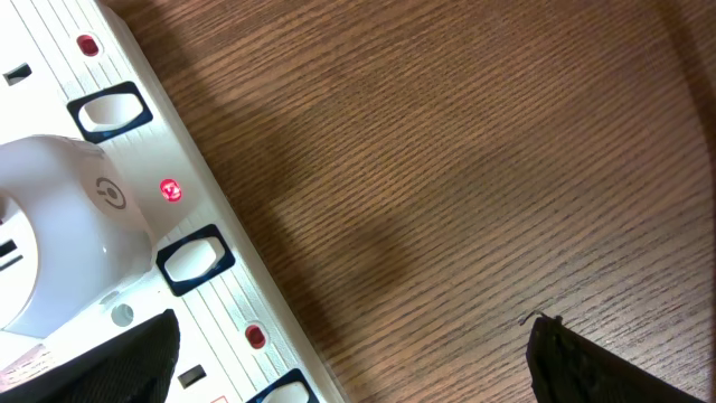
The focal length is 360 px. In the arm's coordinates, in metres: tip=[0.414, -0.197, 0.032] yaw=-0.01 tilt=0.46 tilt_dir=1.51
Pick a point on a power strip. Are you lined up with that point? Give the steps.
Power strip: pixel (71, 52)
Where the gripper would land: (351, 297)
Error right in the image ≈ -0.090 m
Error up in the image ≈ 0.082 m
Image right, in the arm's axes = (cos(yaw), sin(yaw)) = (cos(-0.01), sin(-0.01)) = (1.000, -0.010)
Image up, in the arm's axes = (-sin(yaw), cos(yaw)) = (0.010, 1.000)
Move = error right × image right + error up × image up = -0.090 × (1.000, -0.010) + 0.082 × (0.010, 1.000) = (-0.089, 0.083) m
Target = tip + move = (0.414, -0.197) + (-0.089, 0.083) = (0.325, -0.114) m
Distance to move = √((-0.089)² + 0.083²) = 0.122 m
Lined up (within 0.02 m)? 0.122 ≥ 0.02, so no
